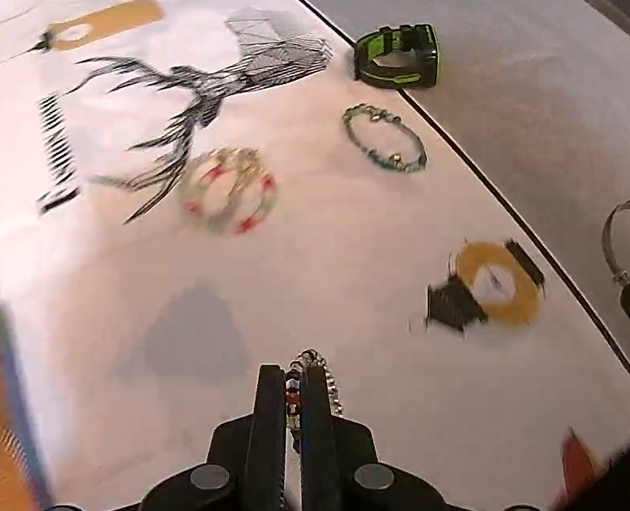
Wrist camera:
In camera coordinates, point [197, 393] has a depth of 8.8 inches.
In camera coordinates, point [385, 111] has a depth of 13.1 inches.
Of point [485, 273] and point [395, 146], nearest the camera position is point [485, 273].
Of point [228, 352] and point [98, 75], the camera is farther from point [98, 75].
Point [36, 185] has a depth from the camera of 11.3 inches.
Point [36, 185] and point [395, 146] are 9.6 inches apart.
Measured in 3D, the distance from point [98, 75] to point [197, 393] is 10.8 inches.
